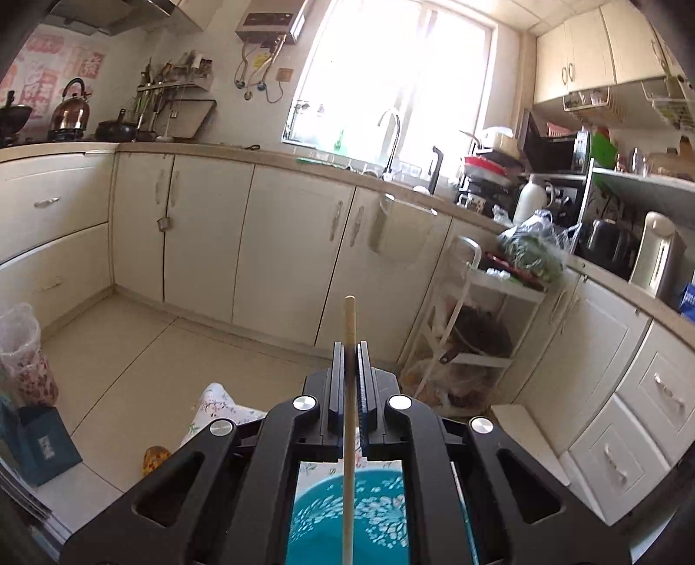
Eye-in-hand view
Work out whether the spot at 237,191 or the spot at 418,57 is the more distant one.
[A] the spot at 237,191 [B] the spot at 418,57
[B] the spot at 418,57

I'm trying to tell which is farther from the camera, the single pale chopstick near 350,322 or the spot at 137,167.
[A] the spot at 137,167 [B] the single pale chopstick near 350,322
[A] the spot at 137,167

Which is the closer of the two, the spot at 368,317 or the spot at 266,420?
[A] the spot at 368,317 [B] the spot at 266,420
[B] the spot at 266,420

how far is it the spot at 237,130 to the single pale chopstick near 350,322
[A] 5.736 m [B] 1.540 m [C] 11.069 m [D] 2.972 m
[B] 1.540 m

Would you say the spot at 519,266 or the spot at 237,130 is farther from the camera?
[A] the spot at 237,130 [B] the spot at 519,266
[A] the spot at 237,130

